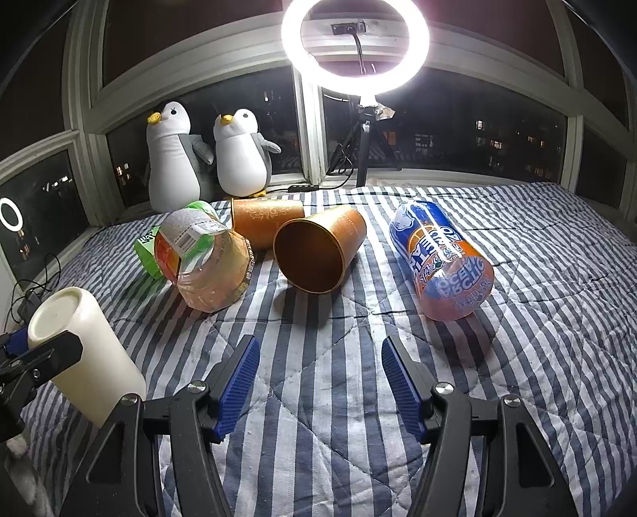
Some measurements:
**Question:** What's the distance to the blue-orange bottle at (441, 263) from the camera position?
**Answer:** roughly 15.9 cm

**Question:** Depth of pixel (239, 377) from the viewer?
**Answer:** roughly 8.9 cm

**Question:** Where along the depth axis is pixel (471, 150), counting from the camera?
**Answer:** roughly 51.7 cm

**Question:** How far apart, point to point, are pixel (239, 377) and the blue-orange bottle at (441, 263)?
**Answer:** roughly 14.6 cm

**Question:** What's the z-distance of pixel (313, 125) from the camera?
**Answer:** roughly 47.6 cm

